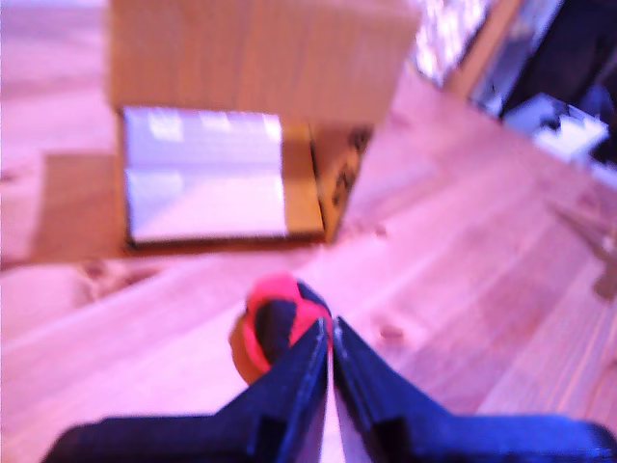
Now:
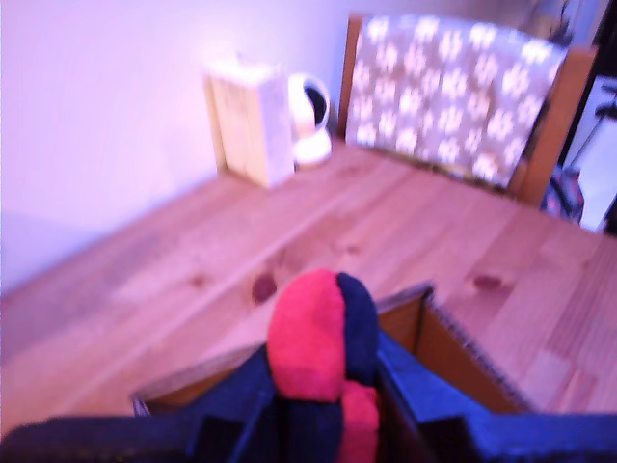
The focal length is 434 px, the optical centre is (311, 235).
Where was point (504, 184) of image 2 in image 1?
[438, 80]
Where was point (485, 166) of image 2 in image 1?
[427, 61]
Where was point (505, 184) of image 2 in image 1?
[439, 80]
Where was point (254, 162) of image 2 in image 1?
out of view
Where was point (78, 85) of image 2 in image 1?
out of view
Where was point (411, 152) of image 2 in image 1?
hidden
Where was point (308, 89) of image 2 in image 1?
out of view
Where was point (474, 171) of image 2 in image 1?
[418, 64]
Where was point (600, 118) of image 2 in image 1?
[541, 126]
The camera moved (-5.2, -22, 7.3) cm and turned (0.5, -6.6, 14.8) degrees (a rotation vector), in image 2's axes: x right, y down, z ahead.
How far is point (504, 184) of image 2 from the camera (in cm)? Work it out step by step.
Same point in image 1: (438, 80)
Lens distortion: small
Without the rotation = (438, 80) rotated by (-0.5, 6.6, -14.8) degrees = (448, 44)
Shift in y = 44 - 184 = -140 px
Pixels from centre = 44 - 235 = -191 px
Depth = (focal length * move down - pixels from centre * move ahead) / shift = (434 * (-22) - (-191) * 7.3) / (-140) = (-9548 - (-1394.3)) / (-140) = -8153.7 / (-140) = 58.2 cm
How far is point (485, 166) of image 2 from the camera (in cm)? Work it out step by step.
Same point in image 1: (427, 61)
Lens distortion: small
Without the rotation = (427, 61) rotated by (-0.5, 6.6, -14.8) degrees = (431, 29)
Shift in y = 29 - 166 = -137 px
Pixels from centre = 29 - 235 = -206 px
Depth = (focal length * move down - pixels from centre * move ahead) / shift = (434 * (-22) - (-206) * 7.3) / (-137) = (-9548 - (-1503.8)) / (-137) = -8044.2 / (-137) = 58.7 cm
